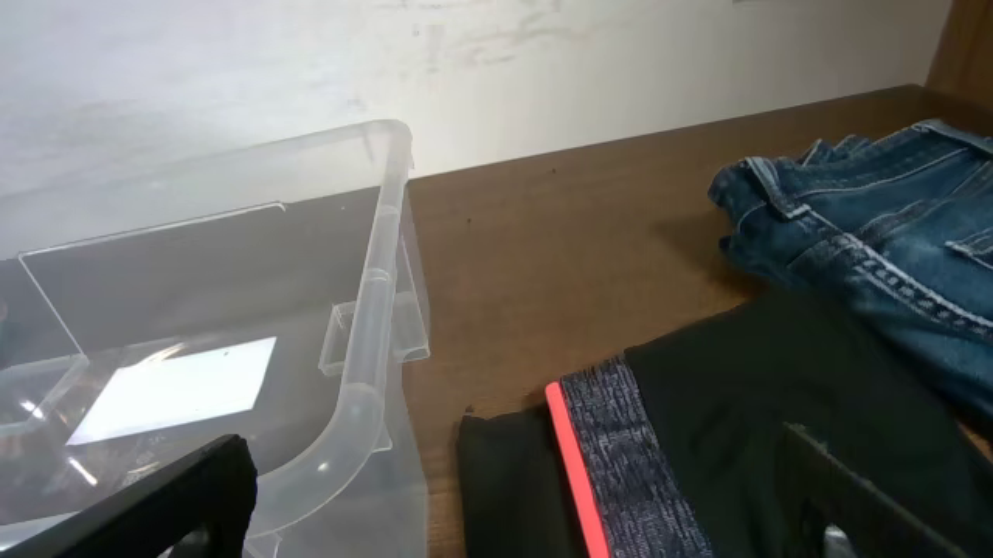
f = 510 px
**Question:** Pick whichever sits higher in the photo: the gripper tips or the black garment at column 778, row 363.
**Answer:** the black garment at column 778, row 363

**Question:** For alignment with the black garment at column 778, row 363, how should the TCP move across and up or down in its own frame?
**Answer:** right: 13.4 cm / down: 6.4 cm

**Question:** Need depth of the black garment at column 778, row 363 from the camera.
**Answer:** 23.5 cm

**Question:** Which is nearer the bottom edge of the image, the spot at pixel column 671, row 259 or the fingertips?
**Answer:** the fingertips

